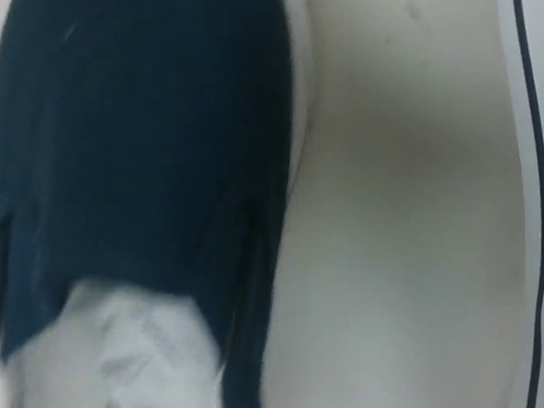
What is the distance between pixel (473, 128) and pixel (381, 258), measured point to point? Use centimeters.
Roughly 5.3 centimeters in a straight line.
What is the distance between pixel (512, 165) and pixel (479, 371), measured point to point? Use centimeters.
Roughly 6.6 centimeters in a straight line.
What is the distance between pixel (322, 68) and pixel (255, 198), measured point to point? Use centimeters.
Roughly 8.3 centimeters in a straight line.
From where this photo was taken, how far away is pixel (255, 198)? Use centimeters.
Pixel (255, 198) sits about 18.2 centimeters away.
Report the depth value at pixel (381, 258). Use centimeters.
Estimated at 23.2 centimeters.
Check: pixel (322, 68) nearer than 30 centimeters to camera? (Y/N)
Y.
